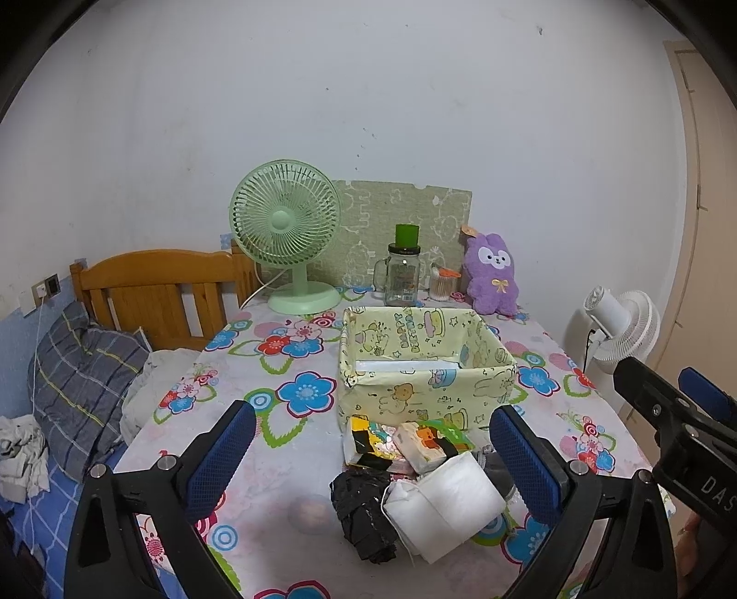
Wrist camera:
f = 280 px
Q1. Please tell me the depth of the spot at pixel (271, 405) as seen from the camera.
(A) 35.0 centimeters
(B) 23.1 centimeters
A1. (A)

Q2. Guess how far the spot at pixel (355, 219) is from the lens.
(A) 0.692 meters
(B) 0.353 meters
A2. (A)

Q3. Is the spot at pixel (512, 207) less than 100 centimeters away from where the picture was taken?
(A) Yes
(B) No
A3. (A)

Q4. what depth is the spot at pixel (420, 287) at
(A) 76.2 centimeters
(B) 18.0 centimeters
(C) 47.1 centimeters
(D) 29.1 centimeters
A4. (A)

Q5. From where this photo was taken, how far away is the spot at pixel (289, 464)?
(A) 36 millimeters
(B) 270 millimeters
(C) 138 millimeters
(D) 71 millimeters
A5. (B)

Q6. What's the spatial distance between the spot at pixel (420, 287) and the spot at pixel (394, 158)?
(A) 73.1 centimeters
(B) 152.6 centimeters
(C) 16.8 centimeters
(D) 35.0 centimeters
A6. (D)

